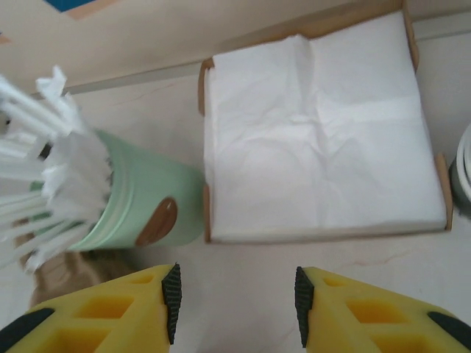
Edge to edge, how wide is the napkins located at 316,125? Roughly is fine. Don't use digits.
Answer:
eight inches
